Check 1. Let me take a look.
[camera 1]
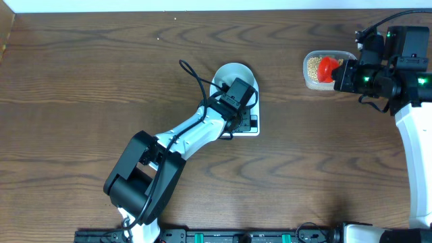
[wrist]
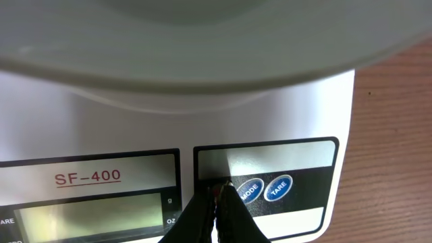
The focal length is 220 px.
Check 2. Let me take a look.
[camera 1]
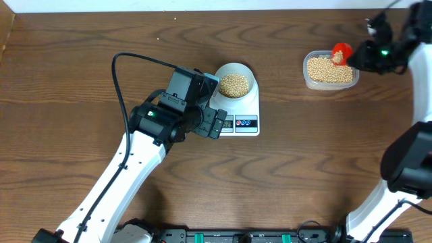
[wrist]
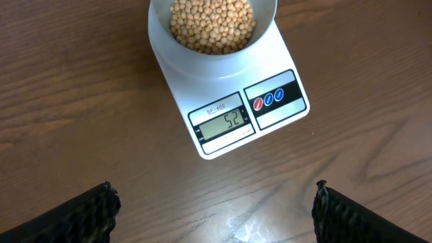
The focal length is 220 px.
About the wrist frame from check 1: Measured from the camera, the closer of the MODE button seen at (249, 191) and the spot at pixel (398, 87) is the MODE button seen at (249, 191).
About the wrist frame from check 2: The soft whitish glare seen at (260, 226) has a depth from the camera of twenty-eight centimetres.
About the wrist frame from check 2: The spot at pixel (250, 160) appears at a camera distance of twenty-eight centimetres.
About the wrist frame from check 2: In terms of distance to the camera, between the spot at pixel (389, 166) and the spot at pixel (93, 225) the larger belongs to the spot at pixel (389, 166).
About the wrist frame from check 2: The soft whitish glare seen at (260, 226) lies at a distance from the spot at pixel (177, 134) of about sixteen centimetres.
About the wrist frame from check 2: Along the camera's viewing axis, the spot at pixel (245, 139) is twenty-seven centimetres out.
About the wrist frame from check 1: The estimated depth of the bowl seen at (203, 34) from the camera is eight centimetres.
